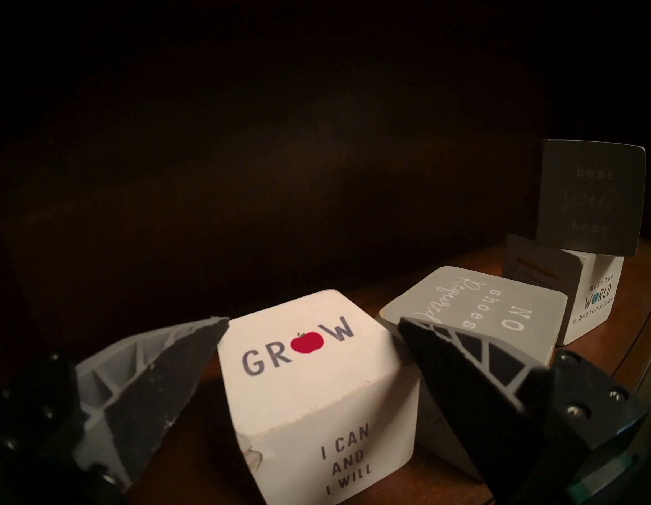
Estimate depth: the spot at pixel (151, 159). Roughly is fine.
Answer:
241mm
At what distance from the camera does the grey beach cube near (474, 313) appear? Roughly is fine.
Answer:
127mm
Looking at this photo, is the spot at pixel (256, 296) or the spot at pixel (163, 178) farther from where the picture was taken?
Answer:
the spot at pixel (256, 296)
Could you estimate how far the spot at pixel (191, 472) is from the camera? Roughly is fine.
Answer:
130mm
Can you tell if the spot at pixel (471, 306) is more than 200mm away from the camera? Yes or no?
Answer:
no
